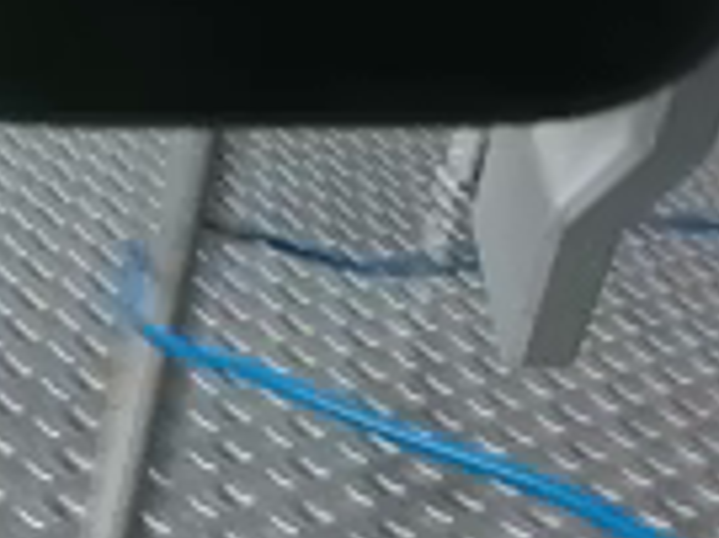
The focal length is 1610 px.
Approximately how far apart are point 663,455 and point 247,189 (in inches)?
6.99

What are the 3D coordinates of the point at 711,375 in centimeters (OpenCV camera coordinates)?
(10.9, 3.4, 53.7)

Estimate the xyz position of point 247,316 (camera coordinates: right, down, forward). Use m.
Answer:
(-0.033, 0.015, 0.489)

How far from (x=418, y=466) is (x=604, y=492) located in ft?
0.171

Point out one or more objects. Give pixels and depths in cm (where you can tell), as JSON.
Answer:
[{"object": "upright post", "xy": [114, 492], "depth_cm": 31.1}, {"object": "blue cable", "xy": [439, 460]}]

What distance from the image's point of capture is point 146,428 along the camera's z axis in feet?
1.001

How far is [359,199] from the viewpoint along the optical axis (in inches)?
23.44

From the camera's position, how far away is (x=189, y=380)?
444 millimetres

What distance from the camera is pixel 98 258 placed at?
1.633ft

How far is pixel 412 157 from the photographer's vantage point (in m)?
0.653

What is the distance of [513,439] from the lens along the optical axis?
466mm

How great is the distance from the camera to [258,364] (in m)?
0.462

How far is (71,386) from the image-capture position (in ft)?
1.394

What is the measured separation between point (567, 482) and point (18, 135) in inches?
9.19
